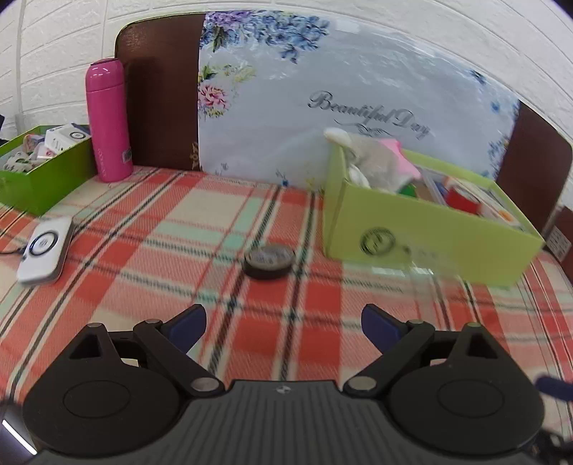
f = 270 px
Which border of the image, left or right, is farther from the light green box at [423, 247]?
Left
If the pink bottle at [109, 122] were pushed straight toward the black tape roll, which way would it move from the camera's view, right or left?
Right
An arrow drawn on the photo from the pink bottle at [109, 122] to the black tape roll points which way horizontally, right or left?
Right
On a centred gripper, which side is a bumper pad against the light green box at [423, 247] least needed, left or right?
Left
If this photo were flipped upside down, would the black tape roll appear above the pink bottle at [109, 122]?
Yes
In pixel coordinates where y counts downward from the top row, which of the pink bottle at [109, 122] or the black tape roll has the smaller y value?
The pink bottle
